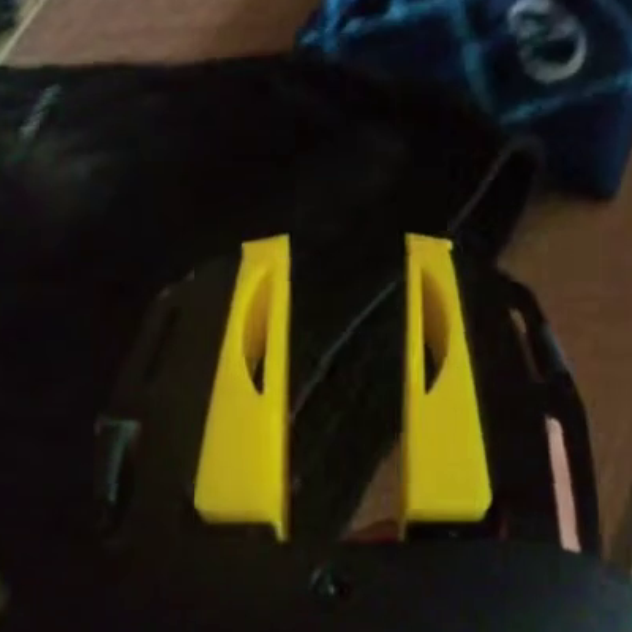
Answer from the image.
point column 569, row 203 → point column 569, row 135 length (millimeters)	47
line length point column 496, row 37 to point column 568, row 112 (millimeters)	78
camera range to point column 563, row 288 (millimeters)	256
